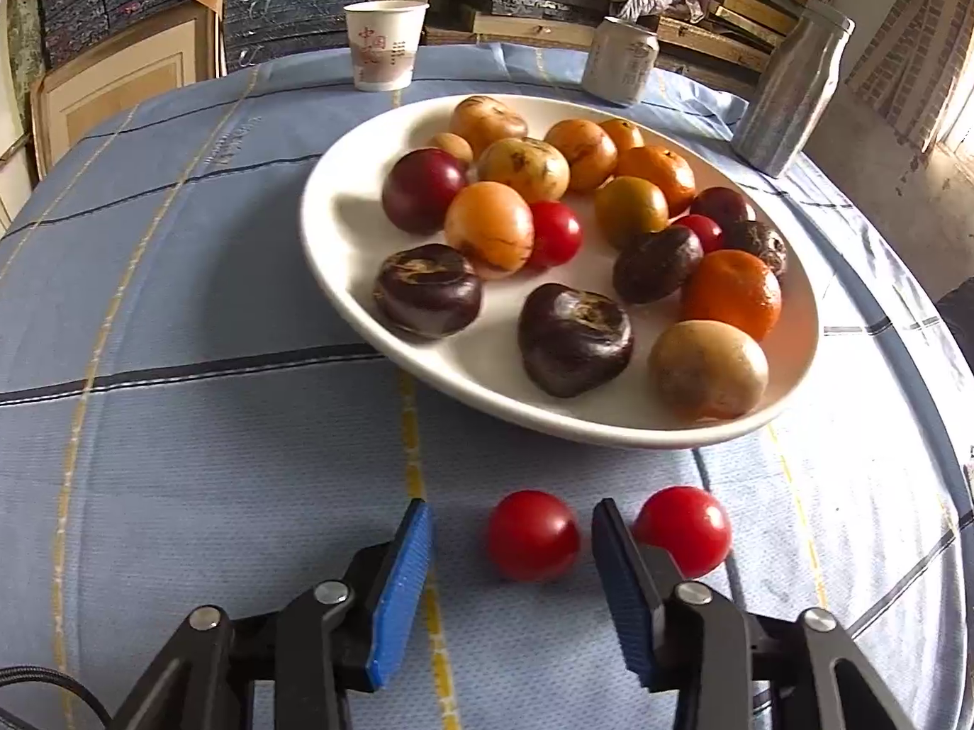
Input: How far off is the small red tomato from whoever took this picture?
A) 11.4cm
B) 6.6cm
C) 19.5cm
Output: A) 11.4cm
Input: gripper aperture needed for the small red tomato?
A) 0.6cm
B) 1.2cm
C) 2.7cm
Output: C) 2.7cm
